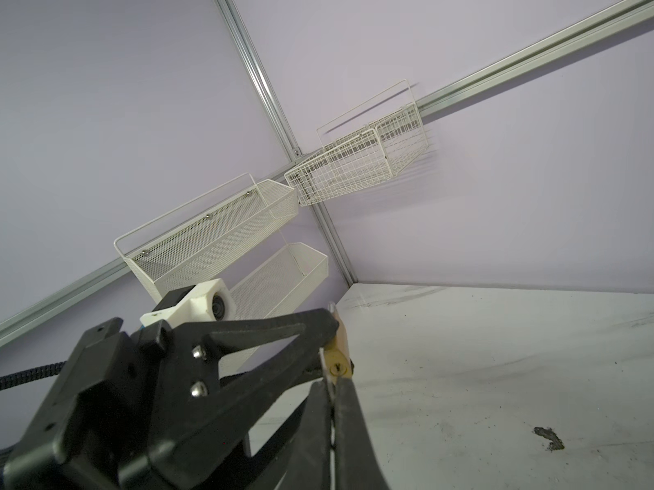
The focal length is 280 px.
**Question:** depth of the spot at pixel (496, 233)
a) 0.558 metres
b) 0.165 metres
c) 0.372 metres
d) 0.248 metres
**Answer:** a

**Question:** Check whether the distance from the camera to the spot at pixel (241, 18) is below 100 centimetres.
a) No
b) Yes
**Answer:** b

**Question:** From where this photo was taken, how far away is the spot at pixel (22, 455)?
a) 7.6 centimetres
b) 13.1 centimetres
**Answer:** a

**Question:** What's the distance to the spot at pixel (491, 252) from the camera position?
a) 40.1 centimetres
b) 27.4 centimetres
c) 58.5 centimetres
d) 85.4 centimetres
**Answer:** c

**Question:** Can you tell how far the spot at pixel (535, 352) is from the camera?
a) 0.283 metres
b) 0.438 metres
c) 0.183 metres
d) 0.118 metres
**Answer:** b

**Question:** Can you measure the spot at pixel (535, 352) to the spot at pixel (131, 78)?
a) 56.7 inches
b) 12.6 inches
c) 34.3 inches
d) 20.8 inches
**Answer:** c

